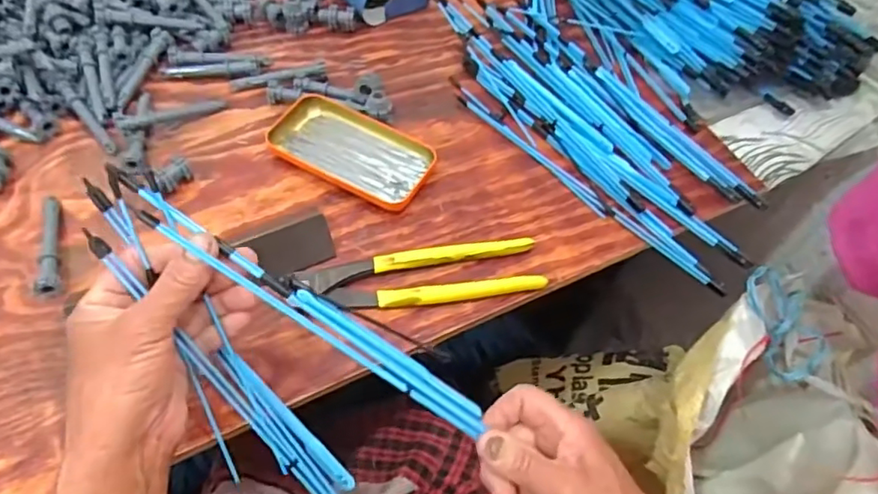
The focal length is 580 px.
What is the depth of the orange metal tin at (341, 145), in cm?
52.0
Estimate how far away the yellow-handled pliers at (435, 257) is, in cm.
45.8
